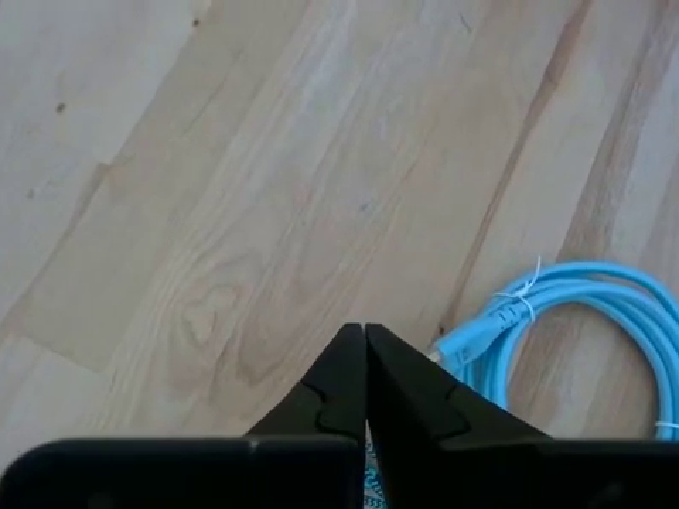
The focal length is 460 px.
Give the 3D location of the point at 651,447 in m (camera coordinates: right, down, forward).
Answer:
(0.024, 0.015, 0.036)

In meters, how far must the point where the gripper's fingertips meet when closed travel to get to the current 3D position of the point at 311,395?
0.041

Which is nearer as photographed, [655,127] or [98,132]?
[98,132]

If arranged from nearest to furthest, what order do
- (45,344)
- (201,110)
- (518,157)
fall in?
(45,344) → (201,110) → (518,157)

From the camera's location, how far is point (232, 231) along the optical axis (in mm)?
231

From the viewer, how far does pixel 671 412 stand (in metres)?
0.241

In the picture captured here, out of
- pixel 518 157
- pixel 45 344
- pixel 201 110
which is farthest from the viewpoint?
pixel 518 157

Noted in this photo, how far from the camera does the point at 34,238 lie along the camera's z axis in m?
0.214

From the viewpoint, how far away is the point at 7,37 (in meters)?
0.227

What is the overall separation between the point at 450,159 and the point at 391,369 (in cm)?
19.8

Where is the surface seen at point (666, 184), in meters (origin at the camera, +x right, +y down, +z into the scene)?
(0.193, -0.041, 0.278)

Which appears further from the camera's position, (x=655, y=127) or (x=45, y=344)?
(x=655, y=127)

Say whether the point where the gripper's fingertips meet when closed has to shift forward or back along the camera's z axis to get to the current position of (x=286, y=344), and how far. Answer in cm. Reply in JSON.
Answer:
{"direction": "forward", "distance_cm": 11.7}

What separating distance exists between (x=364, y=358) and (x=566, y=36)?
283mm

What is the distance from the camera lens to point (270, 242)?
0.233m

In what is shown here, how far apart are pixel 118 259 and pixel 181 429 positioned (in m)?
0.088

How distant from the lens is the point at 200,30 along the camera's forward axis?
24.5 cm

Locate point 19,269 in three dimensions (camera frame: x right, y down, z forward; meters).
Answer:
(-0.154, 0.007, 0.211)

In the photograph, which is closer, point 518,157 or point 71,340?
point 71,340

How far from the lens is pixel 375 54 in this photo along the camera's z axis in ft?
0.854

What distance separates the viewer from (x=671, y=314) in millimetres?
249

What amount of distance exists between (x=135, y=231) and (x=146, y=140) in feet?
0.157

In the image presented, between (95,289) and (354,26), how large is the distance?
19.9cm

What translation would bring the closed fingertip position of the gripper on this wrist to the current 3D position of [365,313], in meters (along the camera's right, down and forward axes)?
(0.008, 0.010, 0.126)

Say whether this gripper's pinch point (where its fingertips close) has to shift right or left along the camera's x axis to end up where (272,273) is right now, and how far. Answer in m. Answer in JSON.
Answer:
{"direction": "left", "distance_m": 0.039}

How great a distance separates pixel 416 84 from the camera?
26.1 centimetres

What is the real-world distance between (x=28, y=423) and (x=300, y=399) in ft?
0.653
